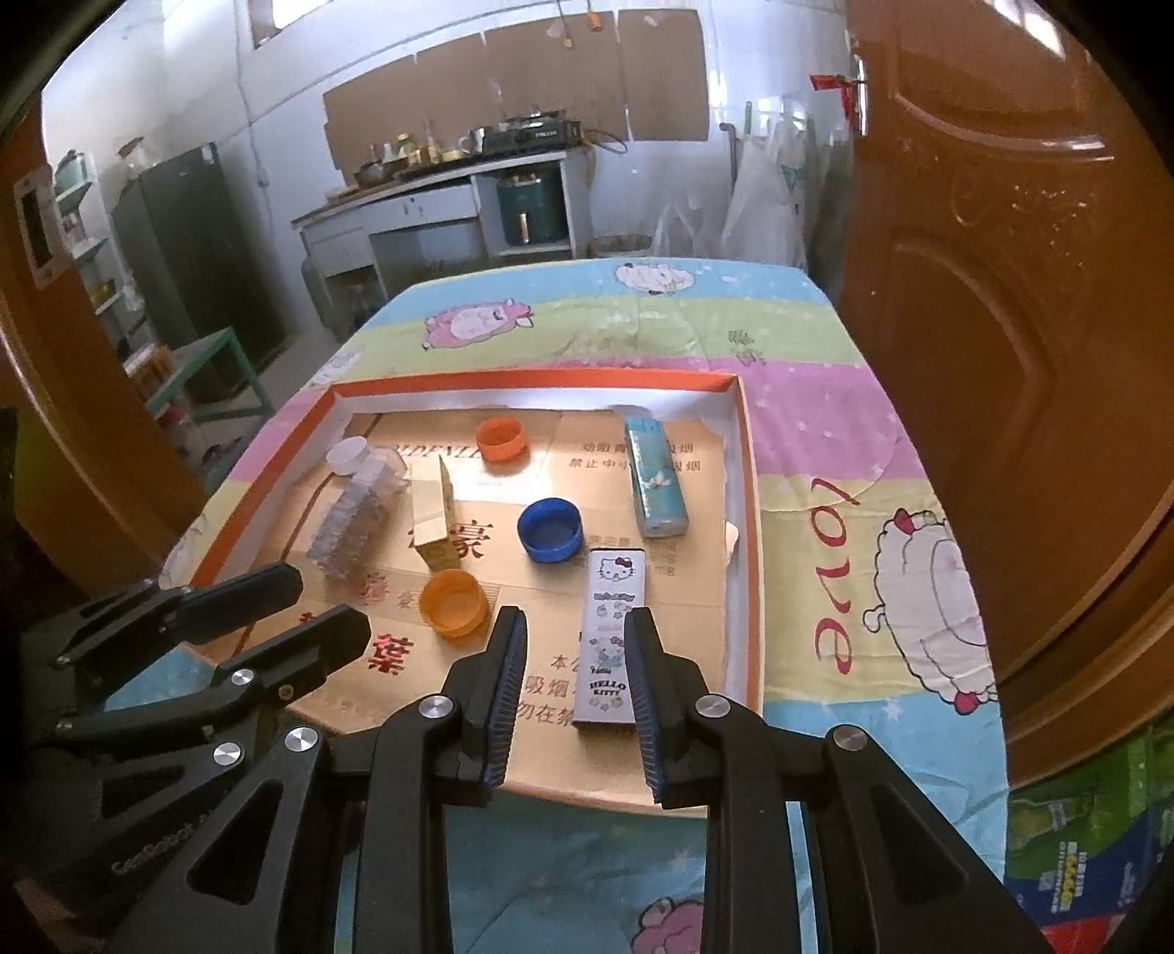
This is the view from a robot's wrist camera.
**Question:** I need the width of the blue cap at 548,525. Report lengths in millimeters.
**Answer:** approximately 30 millimeters

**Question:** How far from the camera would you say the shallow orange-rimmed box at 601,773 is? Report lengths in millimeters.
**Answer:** approximately 147 millimeters

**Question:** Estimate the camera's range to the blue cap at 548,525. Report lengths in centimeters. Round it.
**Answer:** approximately 21 centimeters

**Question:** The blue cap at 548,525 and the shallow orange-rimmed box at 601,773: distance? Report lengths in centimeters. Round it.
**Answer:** approximately 11 centimeters

